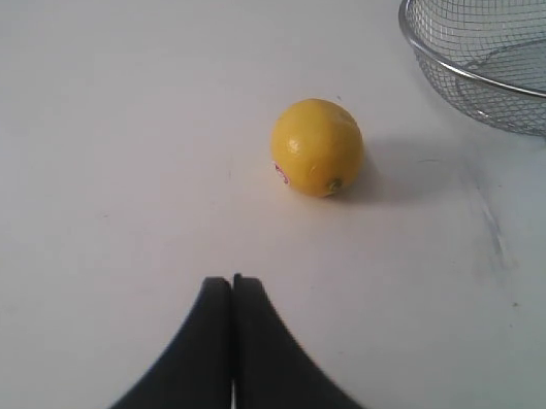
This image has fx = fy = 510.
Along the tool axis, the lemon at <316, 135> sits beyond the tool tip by 18 cm.
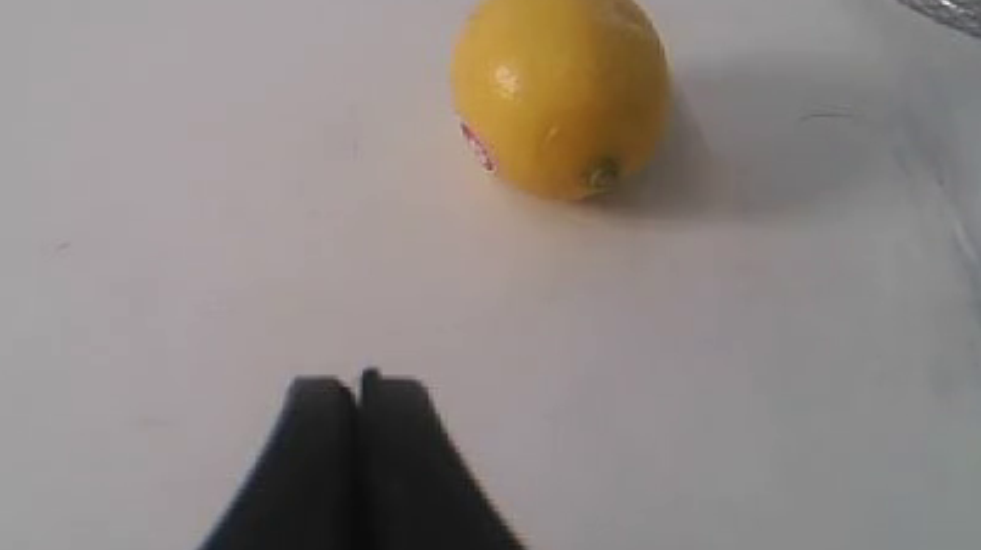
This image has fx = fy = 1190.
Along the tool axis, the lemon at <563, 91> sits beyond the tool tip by 17 cm.
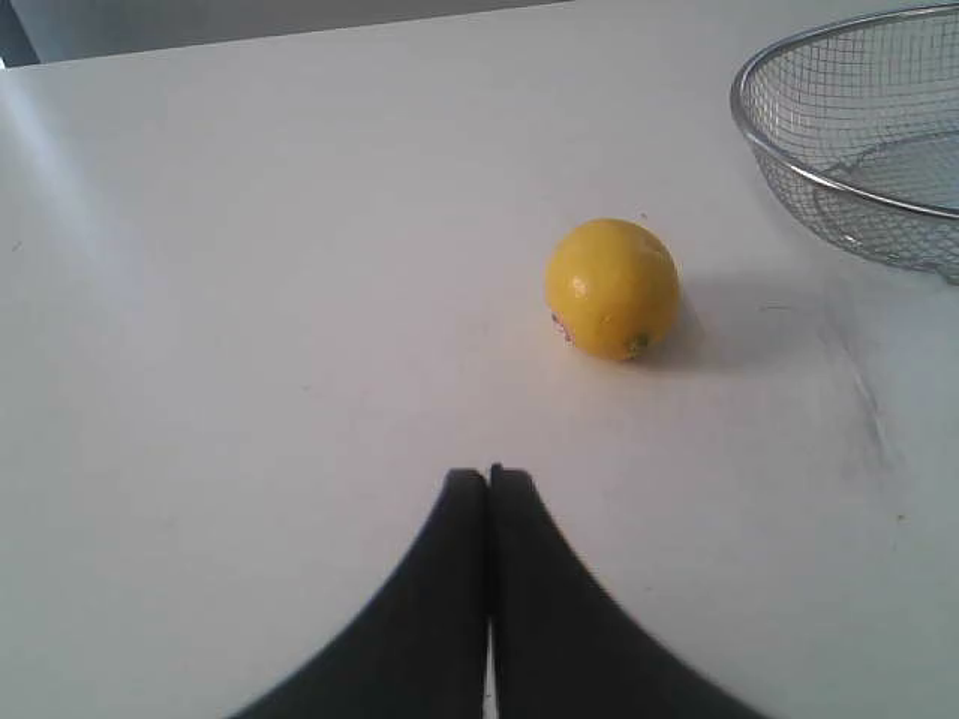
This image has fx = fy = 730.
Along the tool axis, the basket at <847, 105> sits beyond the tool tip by 36 cm.
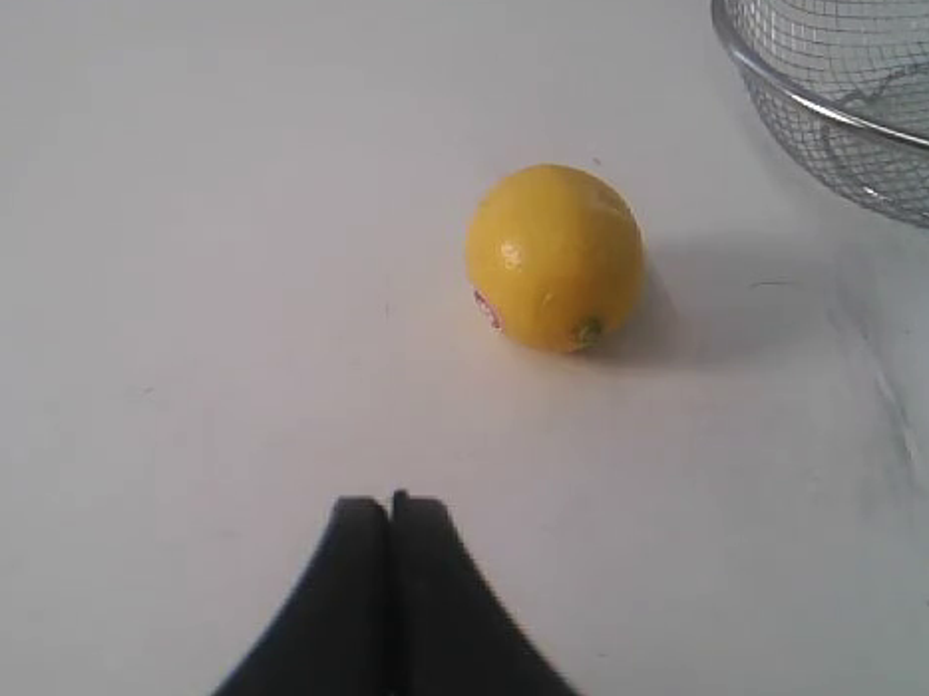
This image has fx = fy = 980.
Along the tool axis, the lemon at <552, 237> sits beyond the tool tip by 18 cm.
